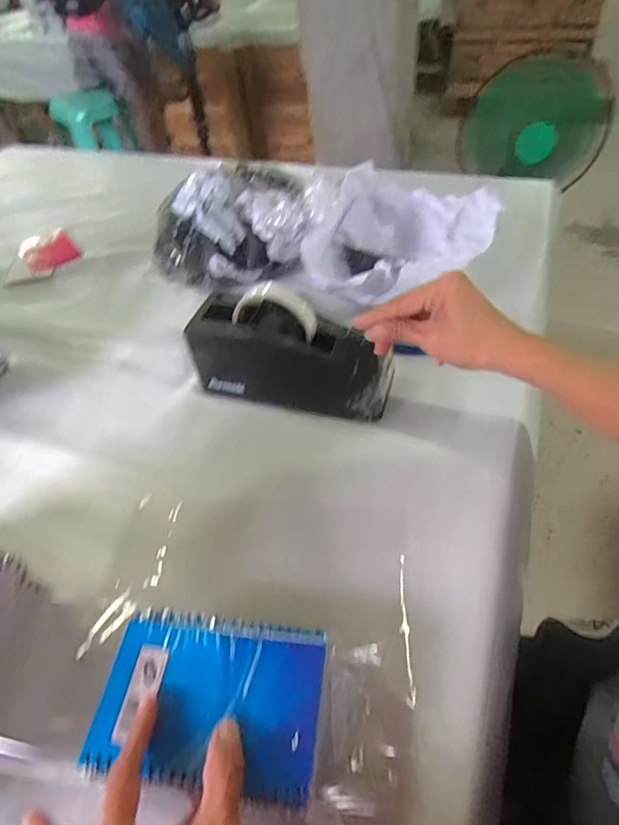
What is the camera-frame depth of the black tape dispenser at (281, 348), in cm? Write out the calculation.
Edge pixels: (183, 330), (393, 371)
True size parallel to the image plane ≈ 22.2 cm
Apparent size = √((393 - 183)² + (371 - 330)²) = 214 px
Focal length ≈ 490 px
Depth = focal length · true size / apparent size = 490 · 22.2 / 214 = 50.8 cm
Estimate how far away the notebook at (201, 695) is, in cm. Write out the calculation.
Edge pixels: (105, 685), (319, 722)
True size parallel to the image plane ≈ 13.1 cm
Apparent size = √((319 - 105)² + (722 - 685)²) = 217 px
Depth = focal length · true size / apparent size = 490 · 13.1 / 217 = 29.6 cm
